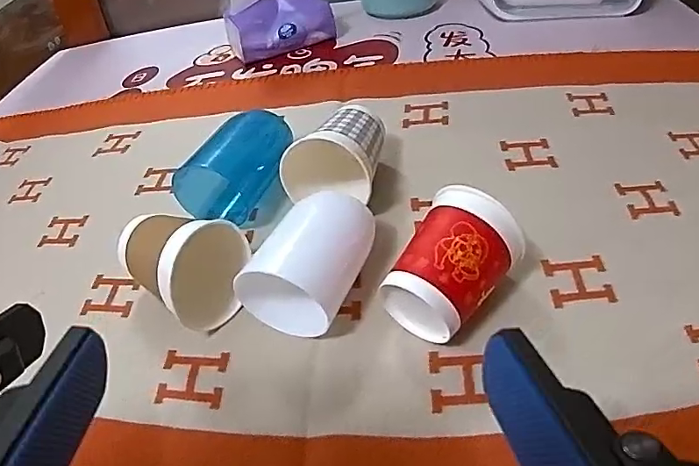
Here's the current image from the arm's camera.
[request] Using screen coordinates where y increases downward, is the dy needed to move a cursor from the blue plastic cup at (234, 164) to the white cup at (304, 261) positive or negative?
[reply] positive
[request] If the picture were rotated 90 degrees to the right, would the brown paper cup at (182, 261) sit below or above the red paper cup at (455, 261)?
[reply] above
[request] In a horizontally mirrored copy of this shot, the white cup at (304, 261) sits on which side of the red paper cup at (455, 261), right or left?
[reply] right
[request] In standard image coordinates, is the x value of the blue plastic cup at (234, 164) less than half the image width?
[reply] yes
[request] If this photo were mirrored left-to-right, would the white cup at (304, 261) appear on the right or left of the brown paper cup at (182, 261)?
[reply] left
